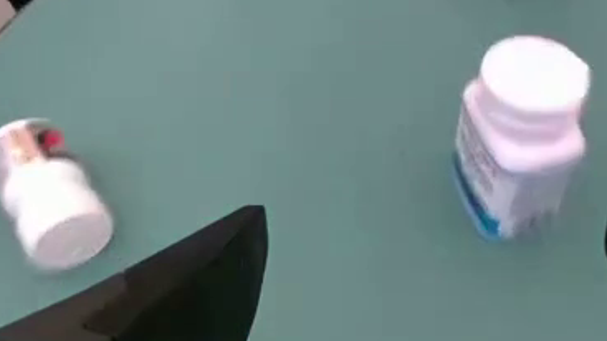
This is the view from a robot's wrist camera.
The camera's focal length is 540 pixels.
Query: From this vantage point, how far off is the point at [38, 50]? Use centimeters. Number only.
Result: 34.5
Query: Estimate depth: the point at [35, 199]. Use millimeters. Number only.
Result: 243
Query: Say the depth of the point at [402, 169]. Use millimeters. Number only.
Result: 262
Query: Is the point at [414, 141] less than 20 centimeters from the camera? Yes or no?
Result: No
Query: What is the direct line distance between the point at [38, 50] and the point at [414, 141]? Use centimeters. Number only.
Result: 23.5
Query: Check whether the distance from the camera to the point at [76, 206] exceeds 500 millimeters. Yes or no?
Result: No
